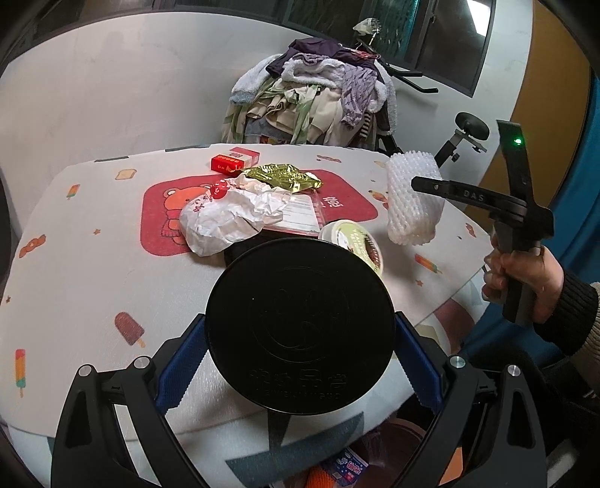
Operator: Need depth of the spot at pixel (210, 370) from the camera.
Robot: 15.8 cm
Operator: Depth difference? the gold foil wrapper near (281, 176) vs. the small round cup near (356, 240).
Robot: 10.1 cm
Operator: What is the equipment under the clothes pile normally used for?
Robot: It is normally used for exercising by pedalling.
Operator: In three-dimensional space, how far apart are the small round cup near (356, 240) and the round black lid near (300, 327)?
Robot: 17.3 cm
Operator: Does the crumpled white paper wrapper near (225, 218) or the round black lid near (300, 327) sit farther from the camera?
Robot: The crumpled white paper wrapper
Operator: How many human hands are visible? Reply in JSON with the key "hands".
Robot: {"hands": 1}
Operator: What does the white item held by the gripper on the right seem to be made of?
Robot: It seems to be made of bubbly plastic or foam packing material.
